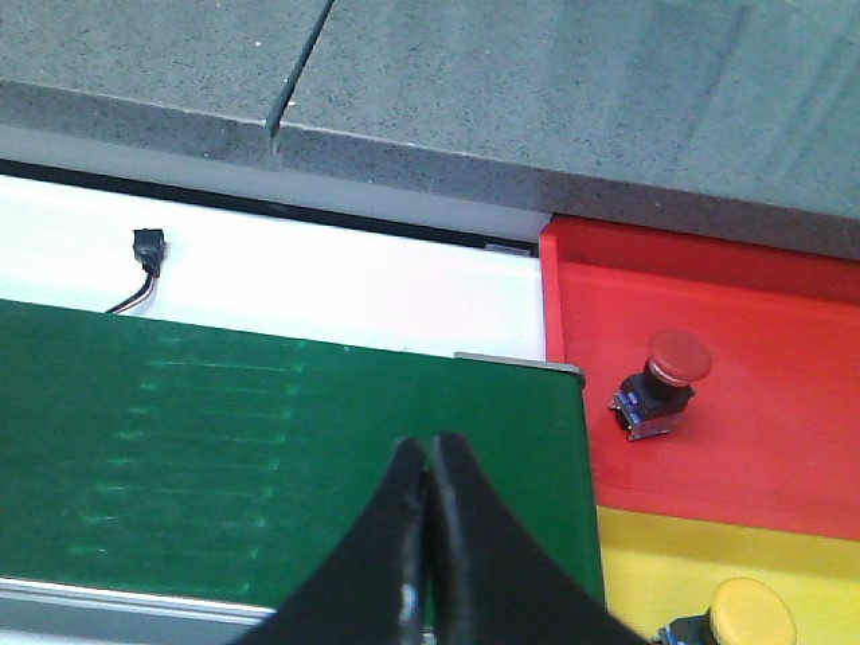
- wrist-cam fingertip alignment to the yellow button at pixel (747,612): 14 cm to the right, then 16 cm down
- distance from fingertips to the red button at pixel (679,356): 32 cm
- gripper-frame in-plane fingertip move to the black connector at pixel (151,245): 21 cm to the left, then 6 cm down
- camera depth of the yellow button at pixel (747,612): 30 cm
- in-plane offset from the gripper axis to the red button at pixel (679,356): 15 cm to the right, then 10 cm down
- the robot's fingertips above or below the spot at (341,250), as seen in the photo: Below
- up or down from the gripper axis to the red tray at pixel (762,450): Down
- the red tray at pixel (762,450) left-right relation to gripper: Right
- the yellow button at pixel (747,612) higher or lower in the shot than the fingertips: Lower
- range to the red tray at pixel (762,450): 45 cm
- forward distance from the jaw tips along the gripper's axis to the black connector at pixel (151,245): 38 cm
